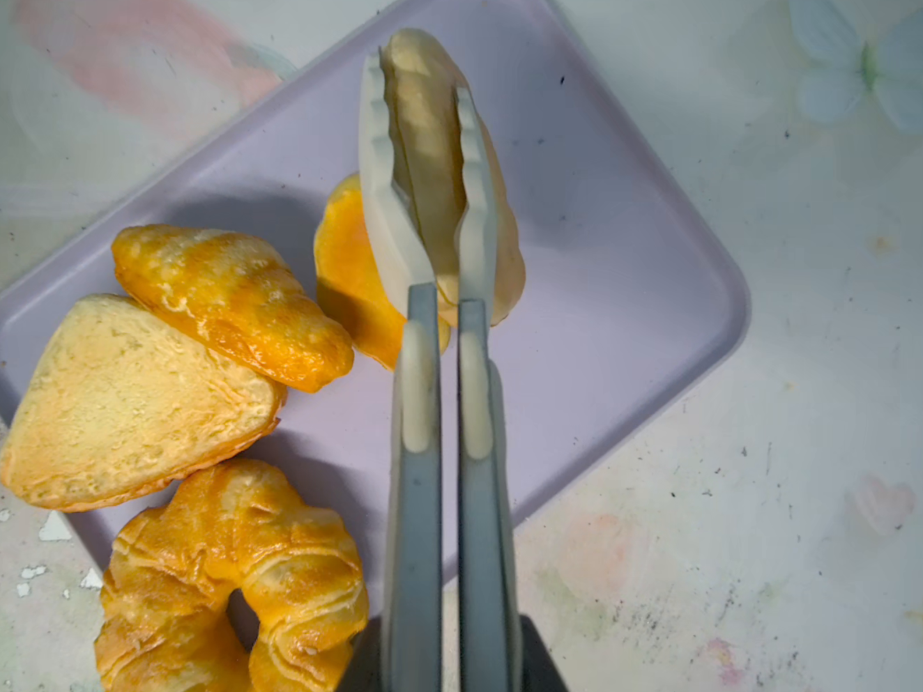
**Does the glossy golden pastry measure wider than 10 cm?**
No.

**With the orange round bun as the goal, is the required motion of the flat lavender tray seen at x=596, y=296 to the left or to the right in the image?**
left

**Seen in the photo, is the flat lavender tray seen at x=596, y=296 positioned left or right of the glossy golden pastry?**
right

